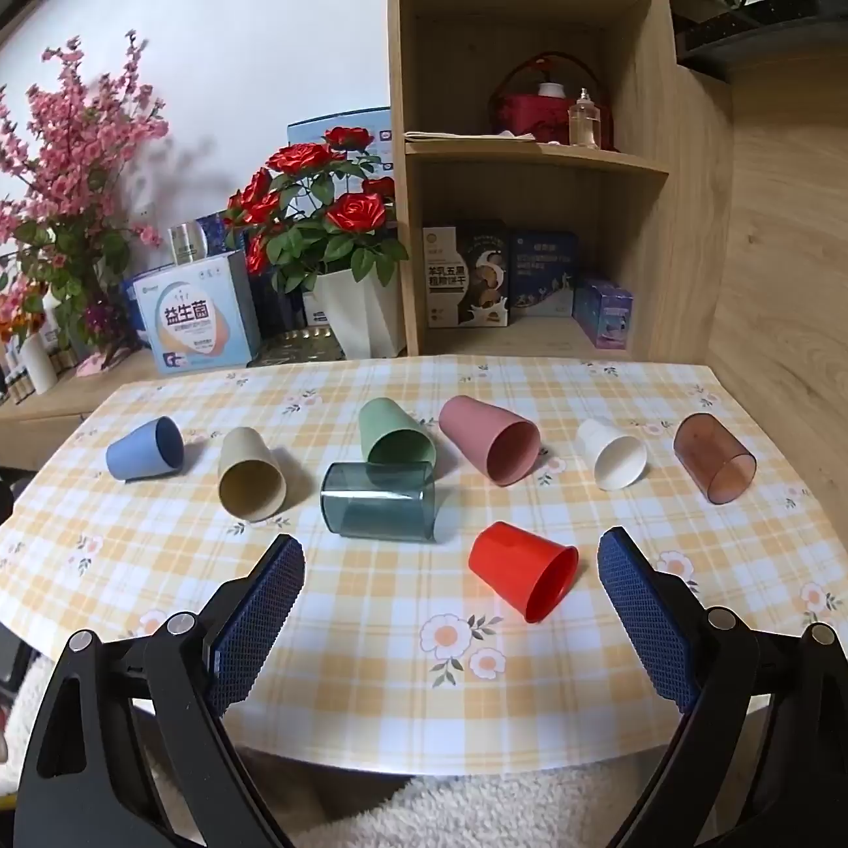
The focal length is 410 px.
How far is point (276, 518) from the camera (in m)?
0.382
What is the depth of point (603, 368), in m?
0.637
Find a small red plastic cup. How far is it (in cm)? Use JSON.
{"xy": [523, 569], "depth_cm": 26.6}
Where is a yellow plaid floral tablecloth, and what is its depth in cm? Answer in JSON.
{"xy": [389, 685], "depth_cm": 24.5}
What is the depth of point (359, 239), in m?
0.538
